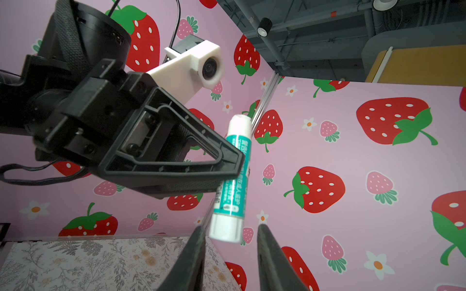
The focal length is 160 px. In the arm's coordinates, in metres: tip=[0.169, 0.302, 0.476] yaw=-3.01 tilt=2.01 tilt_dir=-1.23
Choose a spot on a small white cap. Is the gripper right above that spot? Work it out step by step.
Small white cap: pixel (225, 230)
Where the gripper would land: (230, 236)
Gap right in the image ≈ -0.005 m
Gap up in the image ≈ -0.008 m, ignoring height (the point only appears above the landing spot because of the viewpoint)
Image right, in the arm's axes = (cos(yaw), sin(yaw)) = (cos(-3.01), sin(-3.01)) = (-0.991, -0.131)
Image up, in the arm's axes = (-sin(yaw), cos(yaw)) = (0.131, -0.991)
Move = gap right × image right + gap up × image up = -0.005 × (-0.991, -0.131) + (-0.008) × (0.131, -0.991) = (0.004, 0.009) m
Target = tip + move = (0.169, 0.302) + (0.004, 0.009) = (0.173, 0.311) m
Distance to move = √(0.004² + 0.009²) = 0.010 m
Lined up (within 0.02 m)? 0.010 < 0.02, so yes
